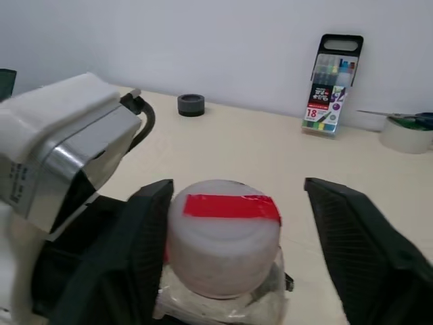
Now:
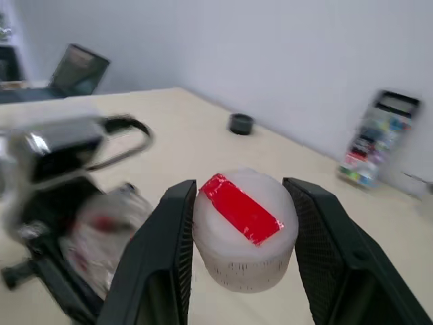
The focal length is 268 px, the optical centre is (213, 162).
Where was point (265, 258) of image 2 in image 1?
moved
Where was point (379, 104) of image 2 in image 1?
[325, 49]
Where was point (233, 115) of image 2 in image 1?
[180, 97]
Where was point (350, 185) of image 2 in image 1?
[318, 137]
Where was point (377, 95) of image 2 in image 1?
[321, 41]
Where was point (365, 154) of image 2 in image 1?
[325, 103]
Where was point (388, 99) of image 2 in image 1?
[332, 42]
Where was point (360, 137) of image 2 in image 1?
[317, 86]
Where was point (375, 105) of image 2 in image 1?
[321, 51]
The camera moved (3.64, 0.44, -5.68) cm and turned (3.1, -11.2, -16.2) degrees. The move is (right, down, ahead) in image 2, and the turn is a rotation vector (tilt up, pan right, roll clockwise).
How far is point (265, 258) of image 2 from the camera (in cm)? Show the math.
In image 1: it moved, so can't triangulate
Depth by eye: about 7.8 cm
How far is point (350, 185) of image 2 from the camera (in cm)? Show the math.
In image 1: (318, 137)
Lens distortion: small
With the camera's turn undone = (318, 137) rotated by (-3.1, 11.2, 16.2) degrees = (385, 191)
Disparity in x = 385 - 350 = 35 px
Pixels from centre = 385 - 213 = 172 px
Depth = (focal length * move right - pixels from centre * move ahead) / disparity = (268 * 3.64 - 172 * (-5.68)) / 35 = (975.52 - (-976.96)) / 35 = 1952.48 / 35 = 55.8 cm
